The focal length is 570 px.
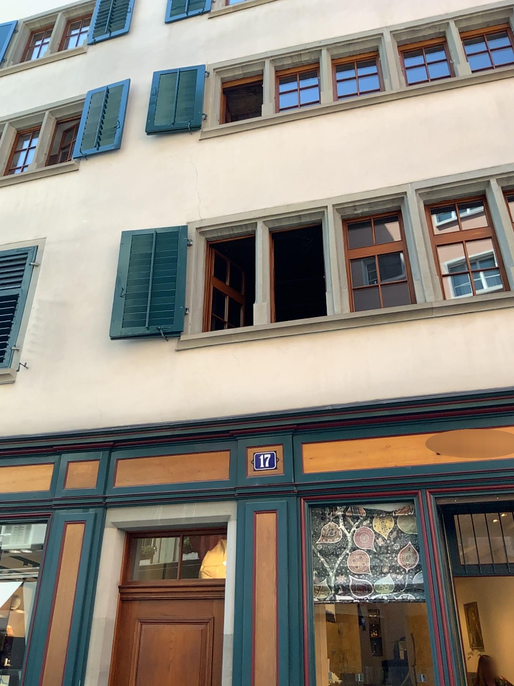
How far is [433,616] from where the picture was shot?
3990 mm

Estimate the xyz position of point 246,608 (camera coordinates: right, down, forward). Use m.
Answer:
(-0.09, 2.03, 4.35)

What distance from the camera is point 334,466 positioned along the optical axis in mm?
4652

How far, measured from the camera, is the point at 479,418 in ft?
14.6

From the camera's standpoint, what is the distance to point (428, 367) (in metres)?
4.80

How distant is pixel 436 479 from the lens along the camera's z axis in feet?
14.4

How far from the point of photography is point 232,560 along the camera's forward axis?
15.0 feet

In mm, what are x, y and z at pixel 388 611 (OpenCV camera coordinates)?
(964, 1997, 4242)

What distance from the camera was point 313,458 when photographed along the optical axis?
15.5 ft

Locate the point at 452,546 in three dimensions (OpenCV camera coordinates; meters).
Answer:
(1.43, 1.51, 4.20)

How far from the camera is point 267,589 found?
4344 mm

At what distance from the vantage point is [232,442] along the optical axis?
493cm

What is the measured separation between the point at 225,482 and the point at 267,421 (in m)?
0.63

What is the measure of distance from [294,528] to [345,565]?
0.48m
